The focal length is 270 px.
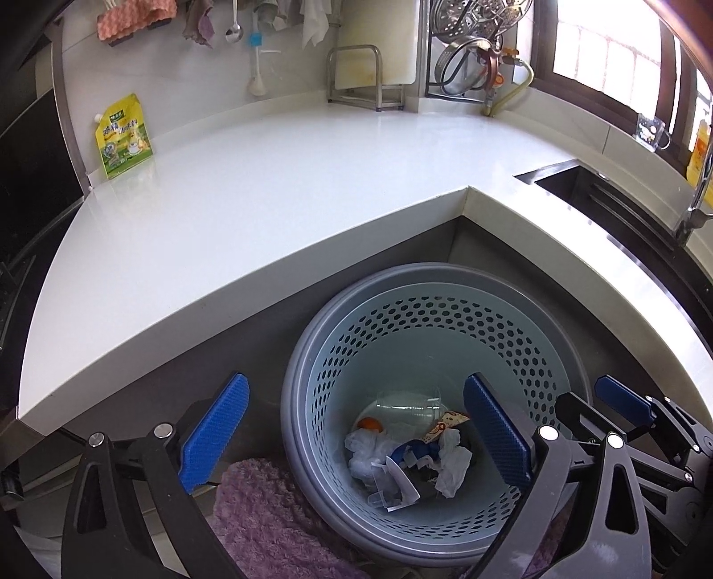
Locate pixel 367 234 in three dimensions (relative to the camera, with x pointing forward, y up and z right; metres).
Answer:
(0.203, 0.049, 0.008)

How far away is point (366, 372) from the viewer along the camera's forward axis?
1.112ft

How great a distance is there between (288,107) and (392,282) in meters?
0.609

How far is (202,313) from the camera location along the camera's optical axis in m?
0.154

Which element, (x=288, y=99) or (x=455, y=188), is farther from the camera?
(x=288, y=99)

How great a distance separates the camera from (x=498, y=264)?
28.3 cm

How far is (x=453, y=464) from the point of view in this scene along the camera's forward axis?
0.287m

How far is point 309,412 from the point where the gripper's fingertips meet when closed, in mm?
91

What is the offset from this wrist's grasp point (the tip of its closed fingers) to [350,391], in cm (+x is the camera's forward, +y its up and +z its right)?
(20.1, -8.3, -0.8)

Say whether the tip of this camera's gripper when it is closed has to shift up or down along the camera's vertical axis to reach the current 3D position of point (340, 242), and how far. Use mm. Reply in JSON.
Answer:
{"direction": "up", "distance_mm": 75}

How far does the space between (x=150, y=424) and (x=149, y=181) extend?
34.9 cm

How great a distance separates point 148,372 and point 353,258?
18.1cm

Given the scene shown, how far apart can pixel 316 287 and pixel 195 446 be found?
167 millimetres

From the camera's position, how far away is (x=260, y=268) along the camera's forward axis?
163mm

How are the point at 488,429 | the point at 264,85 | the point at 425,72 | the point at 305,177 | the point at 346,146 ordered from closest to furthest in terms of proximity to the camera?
the point at 488,429 < the point at 305,177 < the point at 346,146 < the point at 425,72 < the point at 264,85

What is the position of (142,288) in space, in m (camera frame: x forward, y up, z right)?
(0.152, 0.007, -0.154)

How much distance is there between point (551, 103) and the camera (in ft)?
1.486

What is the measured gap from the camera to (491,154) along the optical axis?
33.2cm

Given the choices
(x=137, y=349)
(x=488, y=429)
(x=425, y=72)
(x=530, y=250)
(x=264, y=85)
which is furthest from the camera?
(x=264, y=85)

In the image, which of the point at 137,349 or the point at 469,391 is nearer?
the point at 469,391

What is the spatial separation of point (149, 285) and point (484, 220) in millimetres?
304

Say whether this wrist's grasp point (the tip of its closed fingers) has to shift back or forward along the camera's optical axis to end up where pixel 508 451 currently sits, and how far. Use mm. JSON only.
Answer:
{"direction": "back", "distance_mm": 65}

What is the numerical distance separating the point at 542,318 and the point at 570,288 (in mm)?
42

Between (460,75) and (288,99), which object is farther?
(288,99)

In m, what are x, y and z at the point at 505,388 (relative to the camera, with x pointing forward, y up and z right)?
(0.289, -0.111, 0.183)

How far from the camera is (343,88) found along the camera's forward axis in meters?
0.553

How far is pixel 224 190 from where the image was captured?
241 millimetres
